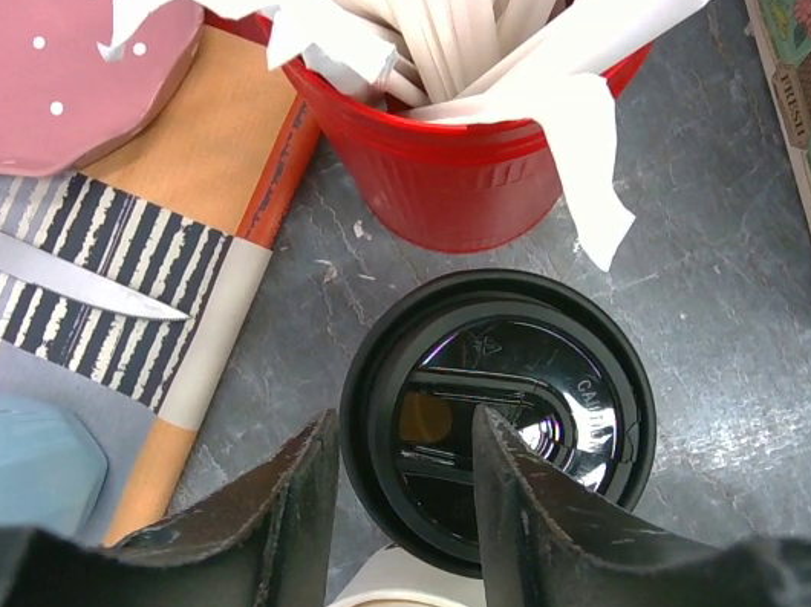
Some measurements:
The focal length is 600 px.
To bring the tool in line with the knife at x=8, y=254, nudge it left.
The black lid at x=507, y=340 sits 3.4 centimeters from the gripper's fingertips.
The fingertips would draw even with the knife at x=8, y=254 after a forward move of 14.5 centimeters.
